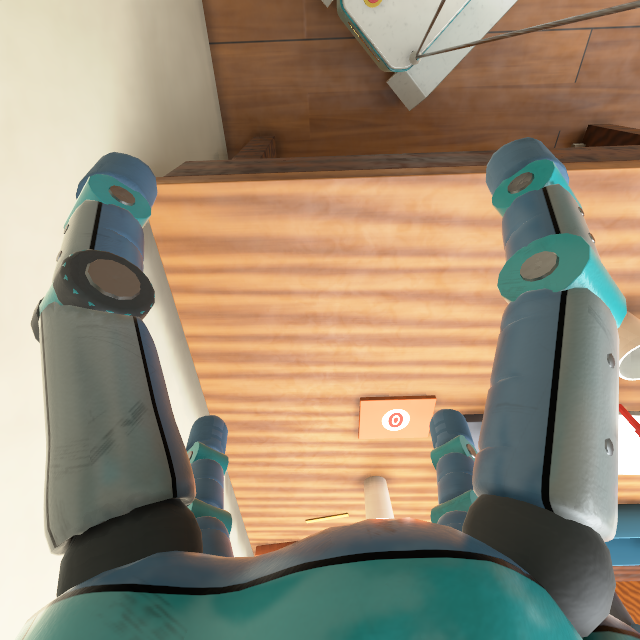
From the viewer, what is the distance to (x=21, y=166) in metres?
0.37

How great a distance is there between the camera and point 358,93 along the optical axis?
3.613ft

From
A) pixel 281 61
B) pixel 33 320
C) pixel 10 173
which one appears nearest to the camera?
pixel 33 320

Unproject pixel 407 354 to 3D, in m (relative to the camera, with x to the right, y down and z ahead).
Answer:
(0.169, 0.067, 0.687)

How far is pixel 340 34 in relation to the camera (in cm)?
101.9

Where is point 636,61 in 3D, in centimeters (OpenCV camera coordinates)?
(94.4, -77.1, 106.0)

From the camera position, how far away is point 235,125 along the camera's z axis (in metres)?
1.15

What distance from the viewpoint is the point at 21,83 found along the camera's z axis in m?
0.37

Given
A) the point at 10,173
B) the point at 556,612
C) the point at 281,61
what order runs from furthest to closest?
the point at 281,61 > the point at 10,173 > the point at 556,612

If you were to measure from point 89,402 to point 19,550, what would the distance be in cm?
46.1

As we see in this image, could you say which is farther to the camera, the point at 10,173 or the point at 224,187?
the point at 224,187

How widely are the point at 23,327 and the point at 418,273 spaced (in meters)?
0.52

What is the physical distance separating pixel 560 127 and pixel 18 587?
5.310 ft

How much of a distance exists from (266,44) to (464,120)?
2.135 ft

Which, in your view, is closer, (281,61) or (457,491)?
(457,491)

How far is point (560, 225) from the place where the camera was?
0.06 meters

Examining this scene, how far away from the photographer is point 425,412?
76.7cm

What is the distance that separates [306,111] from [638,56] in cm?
99.7

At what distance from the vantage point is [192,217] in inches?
20.89

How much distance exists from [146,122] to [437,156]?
0.52 m

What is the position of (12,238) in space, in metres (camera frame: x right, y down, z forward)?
(-0.308, -0.082, 0.356)

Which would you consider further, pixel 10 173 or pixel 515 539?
pixel 10 173

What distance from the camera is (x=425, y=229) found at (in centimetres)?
54.4
